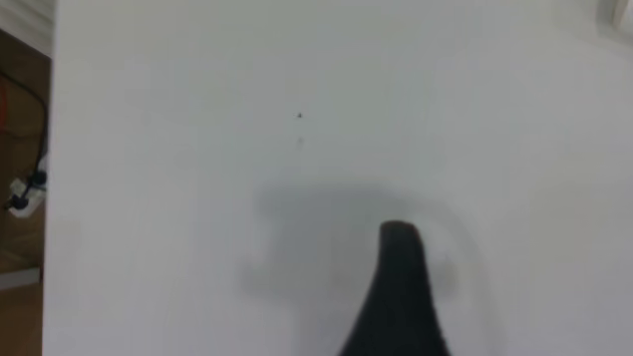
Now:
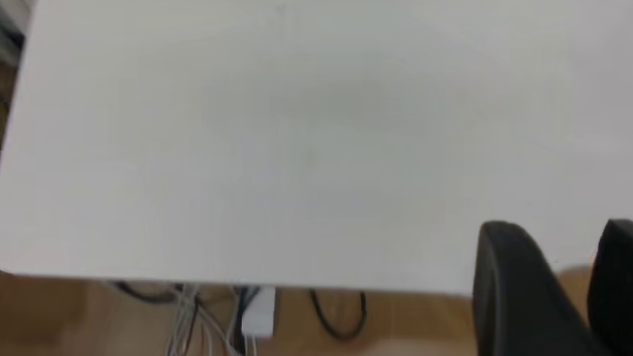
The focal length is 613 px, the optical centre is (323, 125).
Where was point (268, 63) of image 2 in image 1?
[291, 180]
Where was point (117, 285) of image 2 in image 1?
hidden
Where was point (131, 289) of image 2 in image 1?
hidden
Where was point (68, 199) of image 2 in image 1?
[115, 341]
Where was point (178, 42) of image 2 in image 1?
[197, 163]
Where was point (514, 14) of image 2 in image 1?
[547, 103]
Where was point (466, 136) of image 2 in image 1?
[502, 250]
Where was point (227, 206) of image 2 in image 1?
[267, 340]
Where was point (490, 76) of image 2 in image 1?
[523, 179]
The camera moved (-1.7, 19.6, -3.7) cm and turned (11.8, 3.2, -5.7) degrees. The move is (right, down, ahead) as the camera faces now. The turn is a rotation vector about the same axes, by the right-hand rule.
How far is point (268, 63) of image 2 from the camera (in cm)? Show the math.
Same point in image 1: (291, 180)
Lens distortion: small
Without the rotation = (291, 180) rotated by (-11.8, -3.2, 5.7) degrees = (242, 307)
Shift in y = 307 - 63 = 244 px
Pixels from centre = 307 - 125 = 182 px
Depth = (focal length · move down - pixels from centre · move ahead) / shift = (613 · 19.6 - 182 · (-3.7)) / 244 = (12014.8 - (-673.4)) / 244 = 12688.2 / 244 = 52.0 cm
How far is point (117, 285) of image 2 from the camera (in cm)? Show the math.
Same point in image 1: hidden, so can't triangulate
Depth ≈ 111.5 cm
